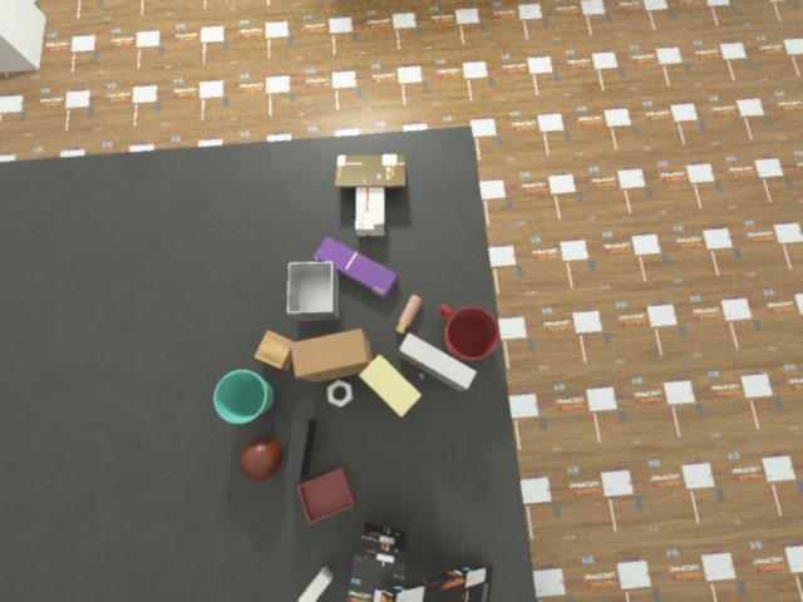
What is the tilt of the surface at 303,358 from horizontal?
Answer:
0°
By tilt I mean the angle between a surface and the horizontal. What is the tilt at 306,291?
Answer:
1°
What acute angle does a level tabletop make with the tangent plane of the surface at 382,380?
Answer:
0°
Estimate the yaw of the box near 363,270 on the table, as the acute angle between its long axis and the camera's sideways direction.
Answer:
30°
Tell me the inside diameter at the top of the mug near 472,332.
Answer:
3.2 inches
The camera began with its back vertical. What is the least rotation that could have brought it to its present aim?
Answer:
77°
